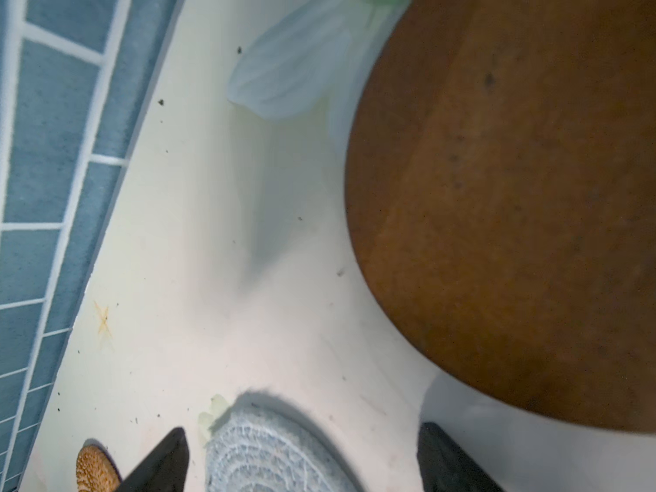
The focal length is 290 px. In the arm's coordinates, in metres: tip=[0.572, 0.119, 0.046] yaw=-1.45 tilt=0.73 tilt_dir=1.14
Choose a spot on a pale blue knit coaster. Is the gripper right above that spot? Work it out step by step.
Pale blue knit coaster: at (274, 476)
Spot straight below the gripper: (336, 404)
Error right in the image ≈ -0.029 m
Error up in the image ≈ -0.040 m
Image right, in the arm's axes = (cos(yaw), sin(yaw)) = (cos(-1.45), sin(-1.45)) = (0.121, -0.993)
Image up, in the arm's axes = (-sin(yaw), cos(yaw)) = (0.993, 0.121)
Move = error right · image right + error up · image up = -0.029 · (0.121, -0.993) + (-0.040) · (0.993, 0.121) = (-0.043, 0.024) m
New position = tip + move = (0.572, 0.119) + (-0.043, 0.024) = (0.529, 0.143) m
Length of the move = √((-0.043)² + 0.024²) = 0.049 m
Lined up (within 0.02 m)? 0.049 ≥ 0.02, so no
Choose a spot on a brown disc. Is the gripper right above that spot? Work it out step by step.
Brown disc: at (529, 176)
Spot straight below the gripper: (336, 404)
Error right in the image ≈ 0.054 m
Error up in the image ≈ 0.074 m
Image right, in the arm's axes = (cos(yaw), sin(yaw)) = (cos(-1.45), sin(-1.45)) = (0.121, -0.993)
Image up, in the arm's axes = (-sin(yaw), cos(yaw)) = (0.993, 0.121)
Move = error right · image right + error up · image up = 0.054 · (0.121, -0.993) + 0.074 · (0.993, 0.121) = (0.080, -0.045) m
New position = tip + move = (0.572, 0.119) + (0.080, -0.045) = (0.652, 0.074) m
Length of the move = √(0.080² + (-0.045)²) = 0.092 m
Lined up (within 0.02 m)? 0.092 ≥ 0.02, so no
